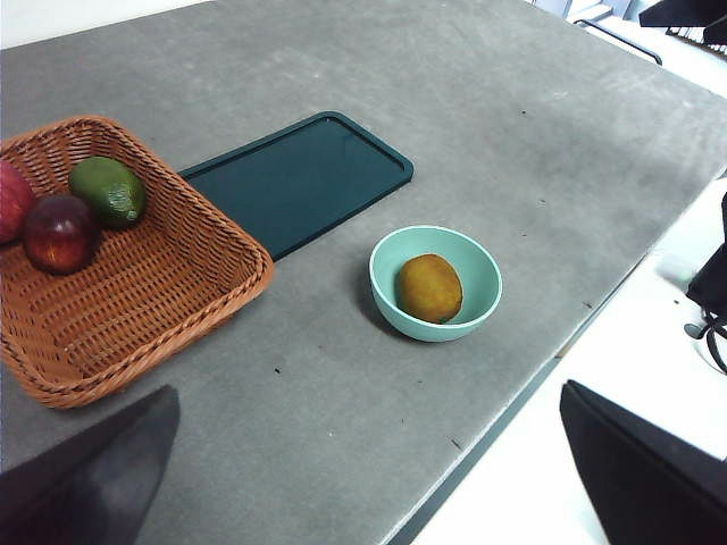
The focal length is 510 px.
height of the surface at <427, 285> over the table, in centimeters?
4.3 cm
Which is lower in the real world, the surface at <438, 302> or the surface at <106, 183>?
The surface at <438, 302>
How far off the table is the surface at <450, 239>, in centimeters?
4.3 cm
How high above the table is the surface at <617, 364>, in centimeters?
0.0 cm
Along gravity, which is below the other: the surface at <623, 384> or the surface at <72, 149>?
The surface at <623, 384>
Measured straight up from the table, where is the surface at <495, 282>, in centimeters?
4.6 cm
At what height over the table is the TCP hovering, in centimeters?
28.0 cm
